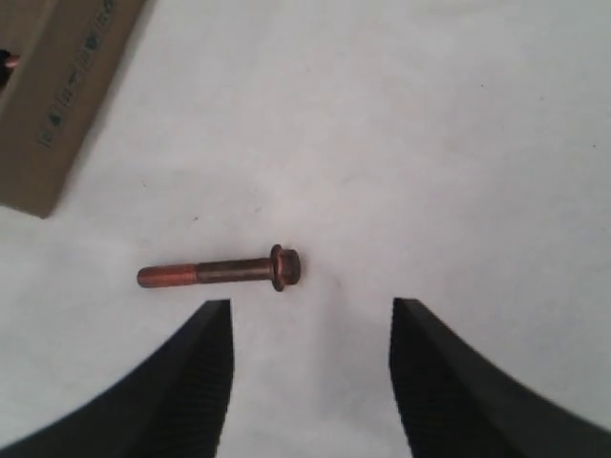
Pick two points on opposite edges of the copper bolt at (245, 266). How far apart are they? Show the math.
Real size ≈ 6.2 cm
Edge pixels: (170, 265), (301, 268)
Size in pixels = √((301 - 170)² + (268 - 265)²) = 131 px
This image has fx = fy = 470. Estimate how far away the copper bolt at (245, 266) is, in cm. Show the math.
Depth = focal length × real size / size in pixels = 470 × 6.2 / 131 = 22.2 cm
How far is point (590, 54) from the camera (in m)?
0.23
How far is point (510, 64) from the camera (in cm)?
23.8
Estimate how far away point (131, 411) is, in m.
0.07
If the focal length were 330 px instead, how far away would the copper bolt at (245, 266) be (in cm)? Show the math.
Depth = focal length × real size / size in pixels = 330 × 6.2 / 131 = 15.6 cm
